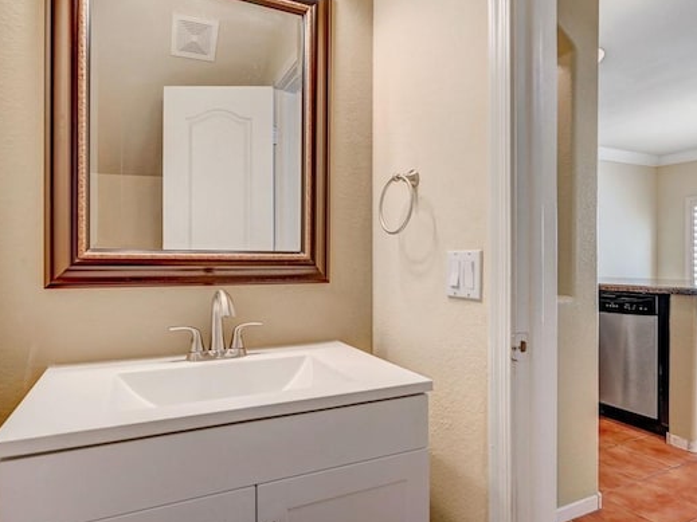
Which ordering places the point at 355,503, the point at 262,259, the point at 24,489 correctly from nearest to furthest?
the point at 24,489 < the point at 355,503 < the point at 262,259

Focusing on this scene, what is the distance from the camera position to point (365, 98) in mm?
1564

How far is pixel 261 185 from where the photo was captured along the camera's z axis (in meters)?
1.41

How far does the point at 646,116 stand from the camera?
451 cm

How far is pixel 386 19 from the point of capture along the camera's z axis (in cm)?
150

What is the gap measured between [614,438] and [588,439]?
1.06 meters

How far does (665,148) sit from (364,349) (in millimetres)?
6086

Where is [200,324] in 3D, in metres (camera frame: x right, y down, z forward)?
(-0.43, 0.18, 1.32)

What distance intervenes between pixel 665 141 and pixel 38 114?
6.41 meters

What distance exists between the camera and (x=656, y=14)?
258 cm

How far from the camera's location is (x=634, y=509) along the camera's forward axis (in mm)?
2066

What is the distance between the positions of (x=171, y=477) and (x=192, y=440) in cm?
7

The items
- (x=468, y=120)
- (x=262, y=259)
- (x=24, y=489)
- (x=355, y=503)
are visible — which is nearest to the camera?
(x=24, y=489)

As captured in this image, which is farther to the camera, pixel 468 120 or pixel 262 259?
pixel 262 259

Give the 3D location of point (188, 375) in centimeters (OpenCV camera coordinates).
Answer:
(-41, 29, 117)

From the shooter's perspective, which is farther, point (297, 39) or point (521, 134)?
point (297, 39)

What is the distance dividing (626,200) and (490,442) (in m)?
6.12

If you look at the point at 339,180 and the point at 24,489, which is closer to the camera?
the point at 24,489

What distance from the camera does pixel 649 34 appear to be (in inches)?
111

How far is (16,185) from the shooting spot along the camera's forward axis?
112cm

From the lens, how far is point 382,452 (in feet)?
3.21

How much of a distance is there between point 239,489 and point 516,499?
24.2 inches

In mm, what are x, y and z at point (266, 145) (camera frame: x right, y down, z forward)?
(-256, -359, 1414)
